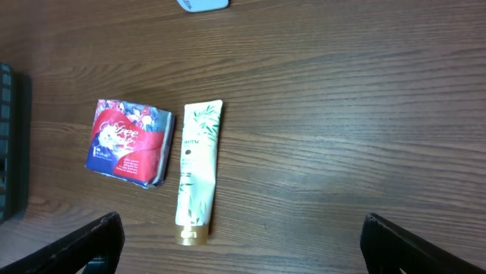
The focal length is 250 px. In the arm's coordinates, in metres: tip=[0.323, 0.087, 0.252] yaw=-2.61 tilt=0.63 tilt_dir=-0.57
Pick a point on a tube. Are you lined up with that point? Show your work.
Tube: pixel (203, 113)
Where the gripper would land, going straight down: (300, 184)
Gap right in the picture ≈ -0.143 m
Gap up in the picture ≈ 0.104 m
Picture right, in the arm's axes = (cos(yaw), sin(yaw)) = (cos(-2.61), sin(-2.61)) = (-0.862, -0.507)
Picture up, in the arm's axes = (-sin(yaw), cos(yaw)) = (0.507, -0.862)
Move = gap right × picture right + gap up × picture up = -0.143 × (-0.862, -0.507) + 0.104 × (0.507, -0.862) = (0.176, -0.017) m
Goal = tip + move = (0.323, 0.087) + (0.176, -0.017) = (0.499, 0.070) m
Distance to move = √(0.176² + (-0.017)²) = 0.177 m
Lined up (within 0.02 m)? 0.177 ≥ 0.02, so no
